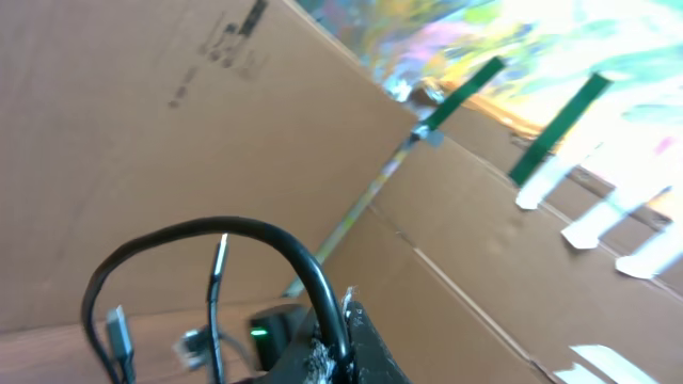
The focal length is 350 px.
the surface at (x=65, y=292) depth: 649 millimetres.
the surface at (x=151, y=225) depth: 676 millimetres.
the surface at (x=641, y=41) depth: 777 millimetres.
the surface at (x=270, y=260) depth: 1017 millimetres.
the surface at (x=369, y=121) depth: 874 millimetres.
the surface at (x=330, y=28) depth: 1326 millimetres.
